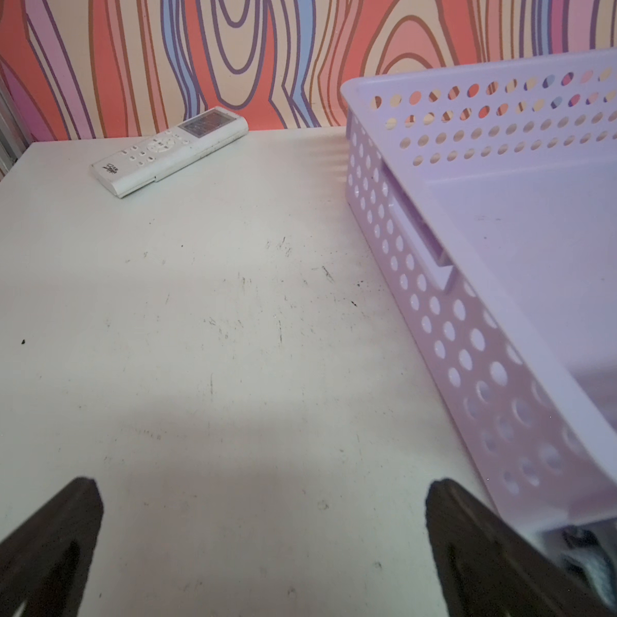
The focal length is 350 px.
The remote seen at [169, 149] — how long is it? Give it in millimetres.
156 millimetres
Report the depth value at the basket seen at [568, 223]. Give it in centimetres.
25.7 centimetres
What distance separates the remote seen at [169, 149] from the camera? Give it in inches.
13.1 inches
